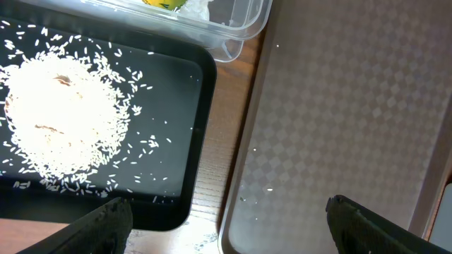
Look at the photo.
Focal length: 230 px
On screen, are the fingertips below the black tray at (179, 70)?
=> yes
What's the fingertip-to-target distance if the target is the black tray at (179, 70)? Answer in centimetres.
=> 18.9 centimetres
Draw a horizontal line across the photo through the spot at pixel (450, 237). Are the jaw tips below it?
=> no
